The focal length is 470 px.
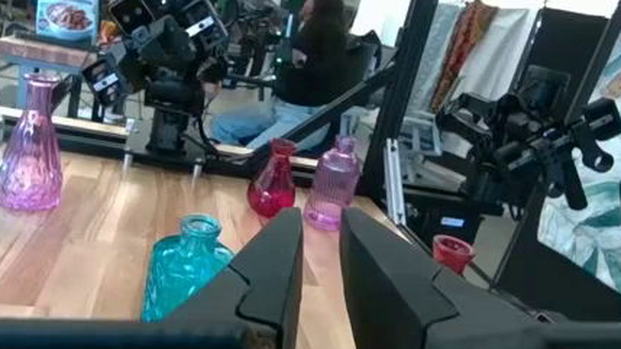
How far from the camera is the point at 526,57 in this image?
3787 mm

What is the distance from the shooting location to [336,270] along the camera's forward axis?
1.842 ft

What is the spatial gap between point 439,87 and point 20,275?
5448mm

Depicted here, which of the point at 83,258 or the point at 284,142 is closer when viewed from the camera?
the point at 83,258

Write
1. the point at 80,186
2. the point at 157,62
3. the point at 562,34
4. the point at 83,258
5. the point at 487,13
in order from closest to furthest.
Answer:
the point at 83,258
the point at 157,62
the point at 80,186
the point at 562,34
the point at 487,13

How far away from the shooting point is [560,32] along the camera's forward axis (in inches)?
128.17

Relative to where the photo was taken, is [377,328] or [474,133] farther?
[474,133]

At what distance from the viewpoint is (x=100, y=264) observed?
17.54 inches

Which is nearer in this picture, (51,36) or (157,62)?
(157,62)

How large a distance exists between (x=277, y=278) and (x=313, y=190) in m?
0.608

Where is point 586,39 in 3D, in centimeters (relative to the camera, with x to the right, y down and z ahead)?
(172.3, -84.4, 296.5)

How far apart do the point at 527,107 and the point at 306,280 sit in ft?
1.789

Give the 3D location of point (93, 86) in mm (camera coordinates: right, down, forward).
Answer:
(-271, -110, 563)

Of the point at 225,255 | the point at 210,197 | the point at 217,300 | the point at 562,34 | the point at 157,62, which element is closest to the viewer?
the point at 217,300

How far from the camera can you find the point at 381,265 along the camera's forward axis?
0.255 ft

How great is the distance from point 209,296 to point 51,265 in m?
0.429

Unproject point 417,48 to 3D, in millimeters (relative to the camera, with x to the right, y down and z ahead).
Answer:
(176, -209, 776)

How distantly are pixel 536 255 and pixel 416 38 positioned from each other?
2.322 metres

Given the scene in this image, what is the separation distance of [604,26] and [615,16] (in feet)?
1.070

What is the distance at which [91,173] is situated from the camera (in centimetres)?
64.1

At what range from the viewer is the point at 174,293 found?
0.329m

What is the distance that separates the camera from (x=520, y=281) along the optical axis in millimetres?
2810

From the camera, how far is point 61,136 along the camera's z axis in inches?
27.36
